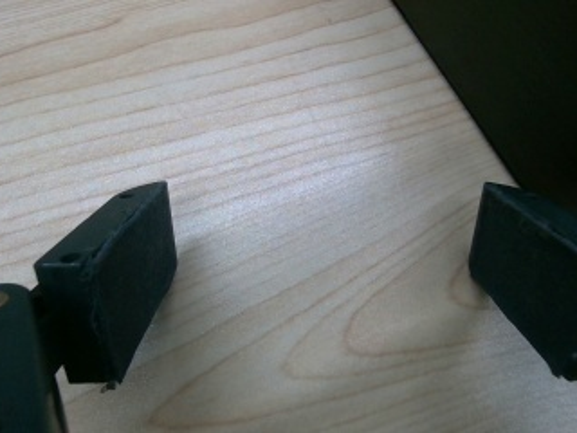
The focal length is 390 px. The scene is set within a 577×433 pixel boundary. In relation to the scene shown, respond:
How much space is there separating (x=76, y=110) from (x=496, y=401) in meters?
0.140

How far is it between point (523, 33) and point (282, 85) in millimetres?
68

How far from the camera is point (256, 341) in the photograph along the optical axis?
3.71 inches

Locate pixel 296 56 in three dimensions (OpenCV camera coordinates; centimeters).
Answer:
(0.3, -5.4, 13.1)

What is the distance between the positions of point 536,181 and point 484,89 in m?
0.030

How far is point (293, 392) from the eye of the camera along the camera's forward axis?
0.293 feet

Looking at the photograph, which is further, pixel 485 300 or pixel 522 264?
pixel 485 300

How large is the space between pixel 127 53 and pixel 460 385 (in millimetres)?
140

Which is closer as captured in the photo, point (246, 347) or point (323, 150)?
point (246, 347)

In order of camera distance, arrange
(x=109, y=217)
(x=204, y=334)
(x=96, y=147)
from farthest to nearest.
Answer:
(x=96, y=147) → (x=204, y=334) → (x=109, y=217)

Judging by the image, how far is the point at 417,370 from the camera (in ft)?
0.299

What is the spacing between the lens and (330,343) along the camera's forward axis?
0.308 ft

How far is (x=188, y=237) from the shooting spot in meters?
0.105

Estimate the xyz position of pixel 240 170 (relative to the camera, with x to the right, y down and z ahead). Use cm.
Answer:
(-1.4, -1.3, 11.3)

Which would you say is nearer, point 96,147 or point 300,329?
point 300,329

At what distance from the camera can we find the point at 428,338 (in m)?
0.094

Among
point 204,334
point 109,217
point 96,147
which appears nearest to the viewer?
point 109,217

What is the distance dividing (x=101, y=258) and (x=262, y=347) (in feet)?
0.149

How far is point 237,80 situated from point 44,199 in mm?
67

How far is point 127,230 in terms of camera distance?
72 millimetres

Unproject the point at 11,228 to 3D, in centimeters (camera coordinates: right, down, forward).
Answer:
(-7.4, 0.3, 10.5)

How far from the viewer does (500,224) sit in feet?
0.266

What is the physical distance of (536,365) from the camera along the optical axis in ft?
0.300
